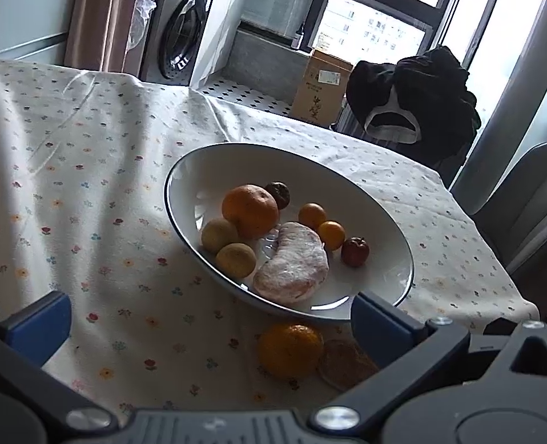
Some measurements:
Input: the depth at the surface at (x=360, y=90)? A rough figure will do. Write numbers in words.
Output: one hundred twenty-nine centimetres
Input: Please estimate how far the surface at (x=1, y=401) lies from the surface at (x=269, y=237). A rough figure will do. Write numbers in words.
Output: thirty centimetres
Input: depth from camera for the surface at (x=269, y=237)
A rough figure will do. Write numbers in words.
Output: thirty-six centimetres
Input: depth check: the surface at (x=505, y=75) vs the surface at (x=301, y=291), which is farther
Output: the surface at (x=505, y=75)
